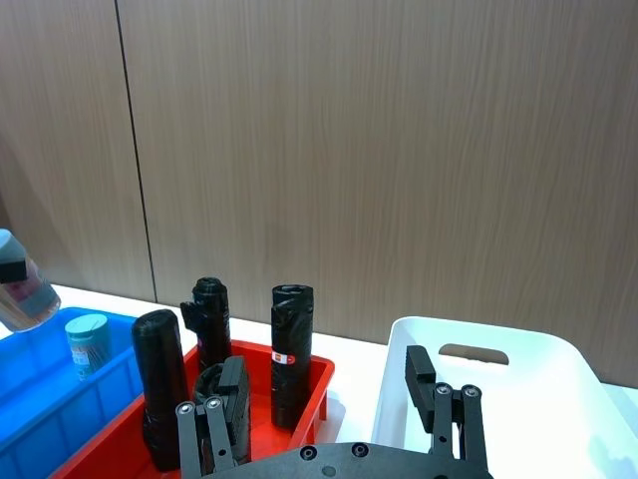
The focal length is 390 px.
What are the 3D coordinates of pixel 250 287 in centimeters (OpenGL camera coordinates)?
(-11.3, -8.1, -66.8)

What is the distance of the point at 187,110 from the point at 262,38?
162mm

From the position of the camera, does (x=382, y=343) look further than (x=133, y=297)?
No

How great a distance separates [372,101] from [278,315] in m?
0.307

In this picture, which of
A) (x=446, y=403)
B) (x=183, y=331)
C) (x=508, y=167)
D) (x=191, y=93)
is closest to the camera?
(x=446, y=403)

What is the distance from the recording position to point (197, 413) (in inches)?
5.24

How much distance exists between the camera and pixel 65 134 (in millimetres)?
684

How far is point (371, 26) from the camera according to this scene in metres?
0.494

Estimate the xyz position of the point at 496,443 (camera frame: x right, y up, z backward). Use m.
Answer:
(0.198, -0.224, -0.429)

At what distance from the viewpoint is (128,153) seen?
66.0 centimetres

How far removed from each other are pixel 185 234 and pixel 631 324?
665 mm

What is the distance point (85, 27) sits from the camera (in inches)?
24.05

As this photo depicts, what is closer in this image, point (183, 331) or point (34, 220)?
point (183, 331)

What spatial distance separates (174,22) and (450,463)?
0.649 m

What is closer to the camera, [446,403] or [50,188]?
[446,403]

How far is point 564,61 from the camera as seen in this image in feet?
1.450

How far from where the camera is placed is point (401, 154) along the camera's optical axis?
1.736 feet

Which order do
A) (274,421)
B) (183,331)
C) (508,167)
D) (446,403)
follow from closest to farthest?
(446,403) < (274,421) < (508,167) < (183,331)

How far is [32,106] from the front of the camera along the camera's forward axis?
68.5 centimetres

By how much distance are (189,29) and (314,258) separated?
1.264ft

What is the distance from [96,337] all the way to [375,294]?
389 millimetres

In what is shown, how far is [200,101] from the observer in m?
0.595

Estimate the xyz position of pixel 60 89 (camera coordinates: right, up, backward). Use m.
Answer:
(-0.436, 0.256, -0.660)
